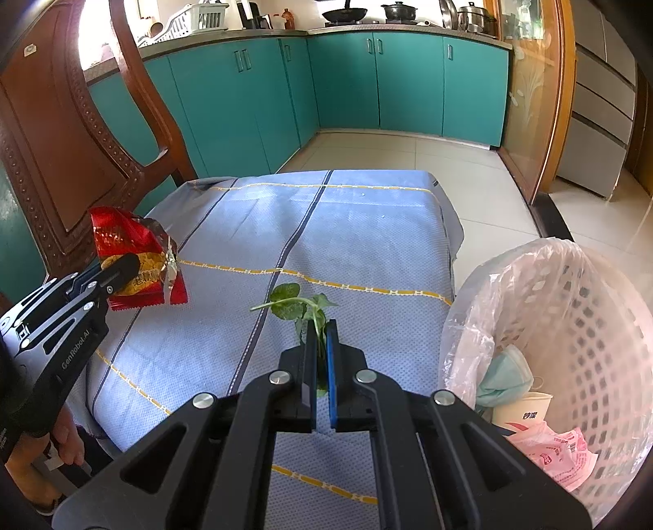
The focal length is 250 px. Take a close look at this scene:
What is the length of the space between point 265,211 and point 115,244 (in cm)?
20.3

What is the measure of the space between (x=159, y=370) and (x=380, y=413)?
0.708ft

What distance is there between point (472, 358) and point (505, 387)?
0.154 metres

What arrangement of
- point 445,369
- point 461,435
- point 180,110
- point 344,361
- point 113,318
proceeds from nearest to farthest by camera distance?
point 461,435
point 344,361
point 445,369
point 113,318
point 180,110

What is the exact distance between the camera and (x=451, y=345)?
119 millimetres

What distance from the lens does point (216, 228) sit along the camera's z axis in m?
0.313

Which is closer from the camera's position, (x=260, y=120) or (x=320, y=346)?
(x=320, y=346)

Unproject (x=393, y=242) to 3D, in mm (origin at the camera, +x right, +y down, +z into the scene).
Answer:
(69, -22, 241)

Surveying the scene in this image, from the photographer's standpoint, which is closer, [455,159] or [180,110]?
[180,110]

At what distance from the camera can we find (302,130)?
138.8 cm

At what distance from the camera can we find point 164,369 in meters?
0.182

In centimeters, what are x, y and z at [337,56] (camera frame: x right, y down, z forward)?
(8.8, -131.9, 118.1)

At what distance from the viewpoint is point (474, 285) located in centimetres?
14.0

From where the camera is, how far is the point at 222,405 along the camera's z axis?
0.067 meters

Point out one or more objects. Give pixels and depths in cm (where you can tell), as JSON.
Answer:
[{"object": "green leafy sprig", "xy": [294, 304], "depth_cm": 14.4}, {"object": "white lattice basket", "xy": [592, 310]}, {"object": "wrapper", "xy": [131, 245], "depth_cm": 13.9}, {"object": "paper cup", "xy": [527, 412]}, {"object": "carved wooden chair", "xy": [61, 163]}, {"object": "face mask", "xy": [506, 375], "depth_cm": 18.6}]

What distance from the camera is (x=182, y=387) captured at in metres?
0.169

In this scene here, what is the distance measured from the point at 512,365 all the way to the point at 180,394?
0.315m

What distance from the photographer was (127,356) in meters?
0.194
